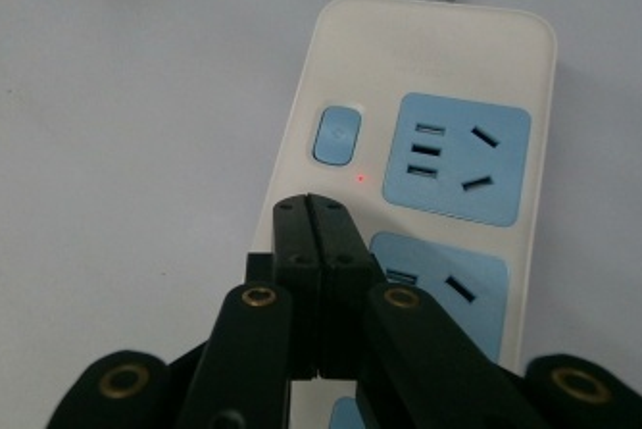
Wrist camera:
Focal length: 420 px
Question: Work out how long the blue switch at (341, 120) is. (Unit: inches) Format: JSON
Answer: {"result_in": 0.7}

